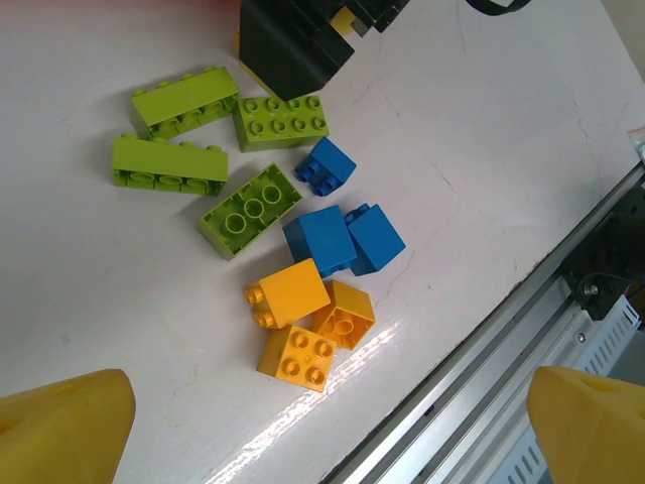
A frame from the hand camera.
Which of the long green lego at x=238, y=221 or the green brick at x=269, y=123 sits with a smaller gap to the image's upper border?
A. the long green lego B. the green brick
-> B.
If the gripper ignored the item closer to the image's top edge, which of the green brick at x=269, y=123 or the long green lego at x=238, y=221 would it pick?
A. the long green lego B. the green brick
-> A.
